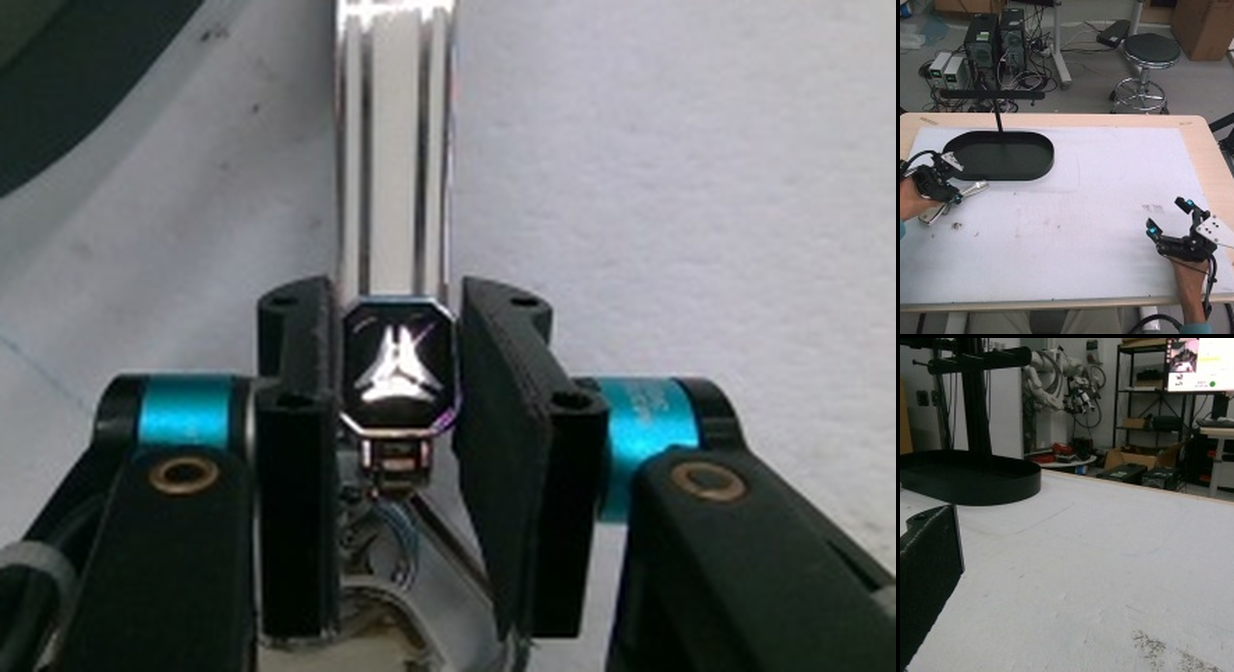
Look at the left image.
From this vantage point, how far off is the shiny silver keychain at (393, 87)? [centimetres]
10 centimetres
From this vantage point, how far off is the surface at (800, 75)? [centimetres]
13 centimetres
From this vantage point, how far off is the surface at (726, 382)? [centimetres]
13 centimetres
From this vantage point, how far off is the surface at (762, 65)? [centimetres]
13 centimetres
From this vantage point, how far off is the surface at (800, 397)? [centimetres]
13 centimetres
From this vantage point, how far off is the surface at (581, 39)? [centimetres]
13 centimetres
